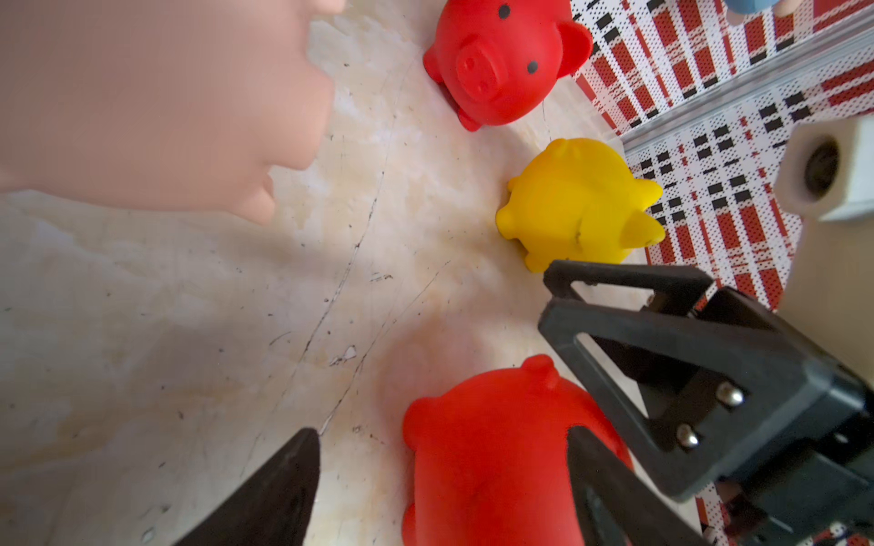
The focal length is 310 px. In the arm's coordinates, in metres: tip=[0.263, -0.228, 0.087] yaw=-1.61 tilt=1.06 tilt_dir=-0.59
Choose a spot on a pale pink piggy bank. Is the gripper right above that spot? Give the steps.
Pale pink piggy bank: at (159, 99)
Spot straight below the gripper: (333, 427)
Offset right in the image ~ -0.083 m
Offset up in the image ~ 0.068 m
Image right, in the arm's axes = (cos(yaw), sin(yaw)) = (cos(-1.61), sin(-1.61)) = (-0.039, -0.999)
Image up, in the arm's axes = (-sin(yaw), cos(yaw)) = (0.999, -0.039)
Move = offset right * image right + offset up * image up = -0.083 * (-0.039, -0.999) + 0.068 * (0.999, -0.039) = (0.071, 0.080) m
New position = tip + move = (0.263, -0.228) + (0.071, 0.080) = (0.334, -0.148) m
Distance to move = sqrt(0.071**2 + 0.080**2) = 0.107 m
Lined up (within 0.02 m)? 0.107 >= 0.02, so no
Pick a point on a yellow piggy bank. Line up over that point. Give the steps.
Yellow piggy bank: at (575, 214)
Spot straight below the gripper: (333, 427)
Offset right in the image ~ 0.143 m
Offset up in the image ~ 0.133 m
Image right, in the arm's axes = (cos(yaw), sin(yaw)) = (cos(-1.61), sin(-1.61)) = (-0.039, -0.999)
Image up, in the arm's axes = (-sin(yaw), cos(yaw)) = (0.999, -0.039)
Move = offset right * image right + offset up * image up = 0.143 * (-0.039, -0.999) + 0.133 * (0.999, -0.039) = (0.127, -0.148) m
New position = tip + move = (0.263, -0.228) + (0.127, -0.148) = (0.390, -0.376) m
Distance to move = sqrt(0.127**2 + (-0.148)**2) = 0.195 m
Lined up to begin with (within 0.02 m)? 0.195 >= 0.02, so no
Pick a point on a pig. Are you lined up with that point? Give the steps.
Pig: at (505, 48)
Spot straight below the gripper: (333, 427)
Offset right in the image ~ 0.058 m
Offset up in the image ~ 0.216 m
Image right, in the arm's axes = (cos(yaw), sin(yaw)) = (cos(-1.61), sin(-1.61)) = (-0.039, -0.999)
Image up, in the arm's axes = (-sin(yaw), cos(yaw)) = (0.999, -0.039)
Move = offset right * image right + offset up * image up = 0.058 * (-0.039, -0.999) + 0.216 * (0.999, -0.039) = (0.214, -0.066) m
New position = tip + move = (0.263, -0.228) + (0.214, -0.066) = (0.477, -0.294) m
Distance to move = sqrt(0.214**2 + (-0.066)**2) = 0.224 m
Lined up (within 0.02 m)? 0.224 >= 0.02, so no
